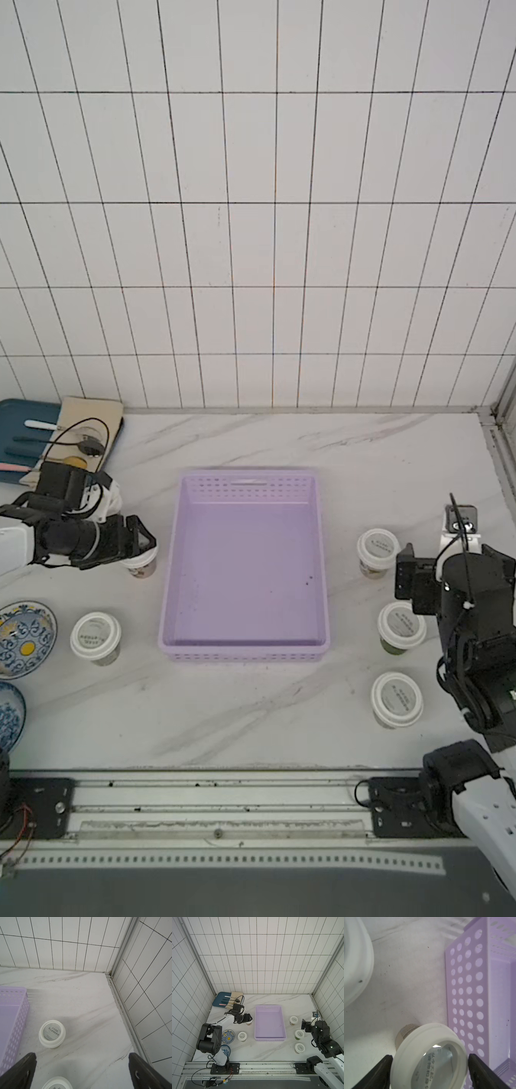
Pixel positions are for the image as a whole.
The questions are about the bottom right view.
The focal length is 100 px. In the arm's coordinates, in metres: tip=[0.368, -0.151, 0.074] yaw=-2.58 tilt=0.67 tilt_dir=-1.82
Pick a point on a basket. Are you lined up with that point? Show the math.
Basket: pixel (464, 984)
Going straight down, the gripper lands at: (408, 1039)
Error right in the image ≈ 0.062 m
Error up in the image ≈ 0.073 m
Image right, in the arm's axes = (cos(yaw), sin(yaw)) = (cos(-2.58), sin(-2.58)) = (-0.846, -0.533)
Image up, in the arm's axes = (-sin(yaw), cos(yaw)) = (0.533, -0.846)
Move = error right · image right + error up · image up = 0.062 · (-0.846, -0.533) + 0.073 · (0.533, -0.846) = (-0.014, -0.095) m
Target = tip + move = (0.368, -0.151) + (-0.014, -0.095) = (0.354, -0.246) m
Distance to move = √((-0.014)² + (-0.095)²) = 0.096 m
Lined up (within 0.02 m)? 0.096 ≥ 0.02, so no
